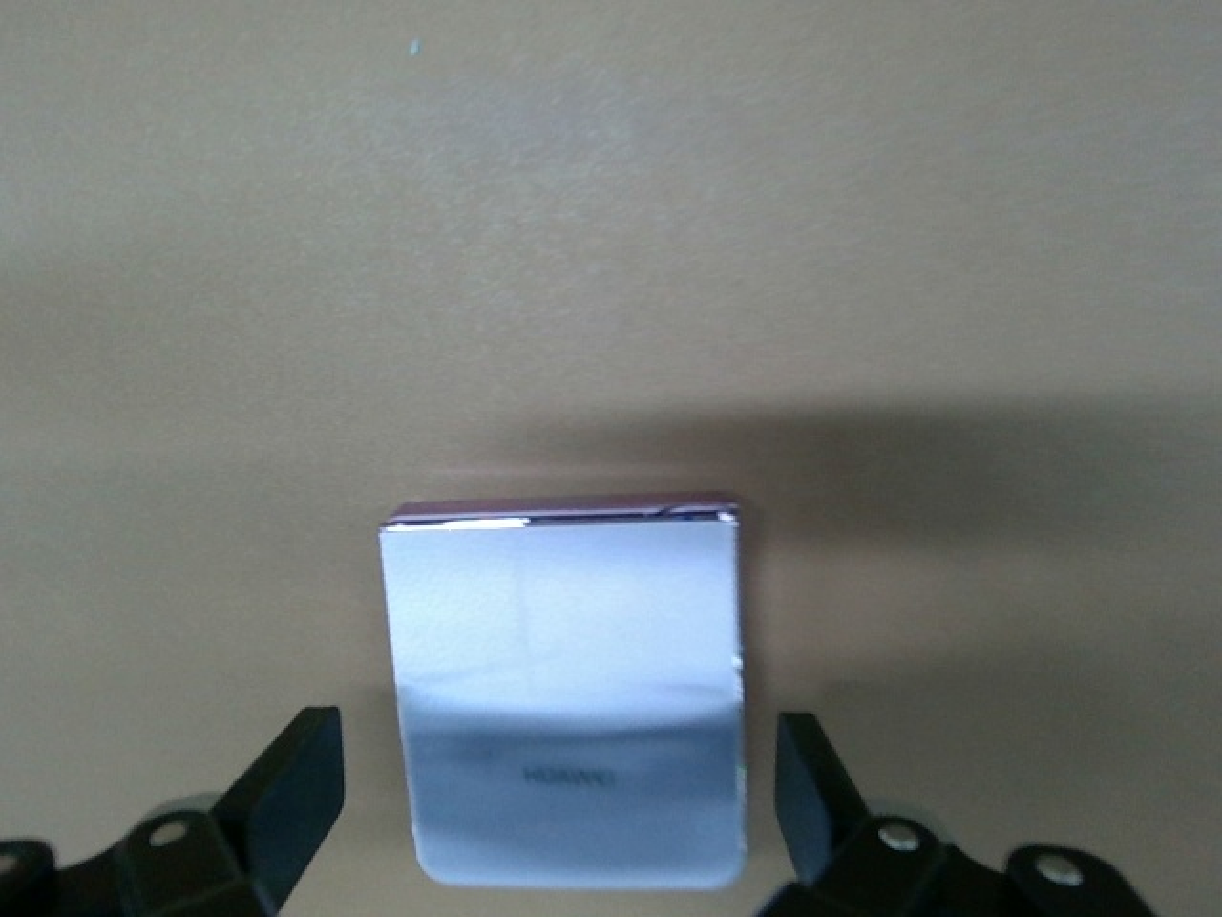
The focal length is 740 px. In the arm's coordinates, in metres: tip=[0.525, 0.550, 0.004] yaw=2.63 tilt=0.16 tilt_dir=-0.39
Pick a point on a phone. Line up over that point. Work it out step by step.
Phone: pixel (566, 648)
Spot straight below the gripper: (567, 730)
Error right in the image ≈ 0.003 m
Error up in the image ≈ 0.023 m
Image right, in the arm's axes = (cos(yaw), sin(yaw)) = (cos(2.63), sin(2.63)) = (-0.872, 0.490)
Image up, in the arm's axes = (-sin(yaw), cos(yaw)) = (-0.490, -0.872)
Move = error right · image right + error up · image up = 0.003 · (-0.872, 0.490) + 0.023 · (-0.490, -0.872) = (-0.014, -0.019) m
Goal = tip + move = (0.525, 0.550) + (-0.014, -0.019) = (0.511, 0.531) m
Distance to move = √((-0.014)² + (-0.019)²) = 0.024 m
Lined up before the move (within 0.02 m)? 0.024 ≥ 0.02, so no
